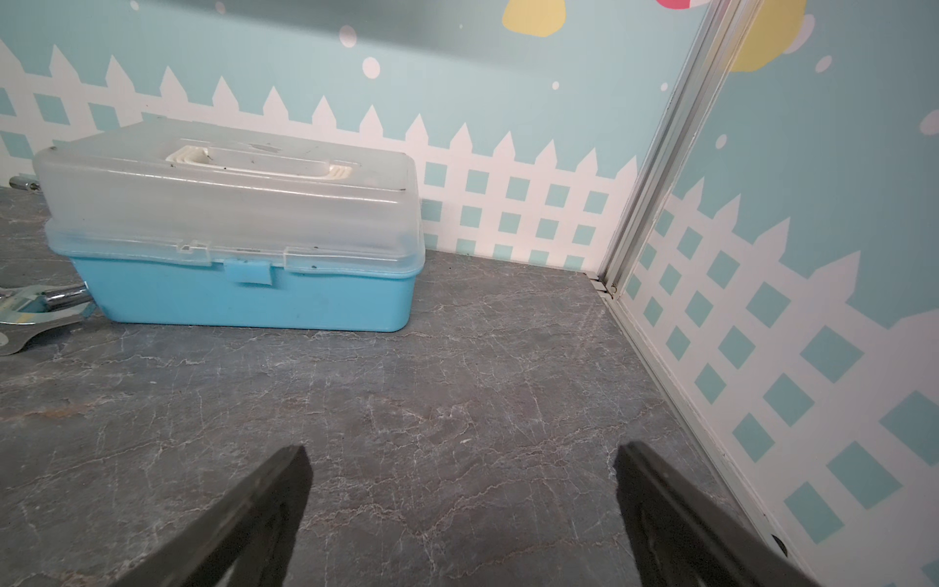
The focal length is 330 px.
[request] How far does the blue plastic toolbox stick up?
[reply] 13.0 cm
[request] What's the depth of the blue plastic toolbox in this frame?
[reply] 24.3 cm
